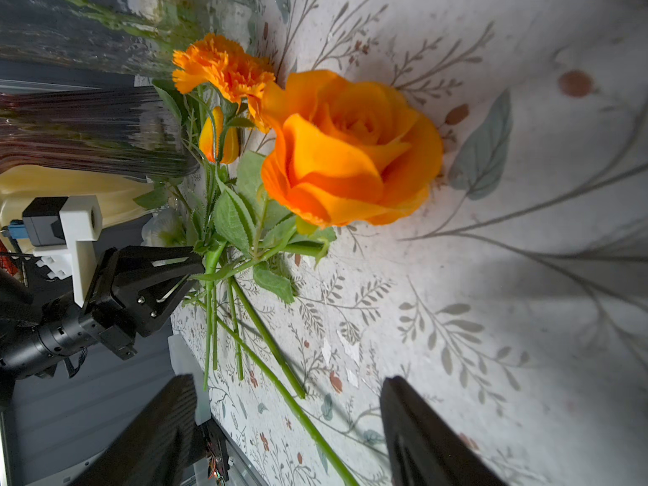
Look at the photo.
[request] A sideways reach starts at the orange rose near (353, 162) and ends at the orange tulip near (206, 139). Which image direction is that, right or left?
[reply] left
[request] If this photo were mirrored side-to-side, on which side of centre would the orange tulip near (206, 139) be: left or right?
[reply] right
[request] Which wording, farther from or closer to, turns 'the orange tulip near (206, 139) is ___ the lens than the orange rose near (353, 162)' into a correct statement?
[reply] farther from
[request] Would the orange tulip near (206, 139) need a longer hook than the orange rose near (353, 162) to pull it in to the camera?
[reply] yes
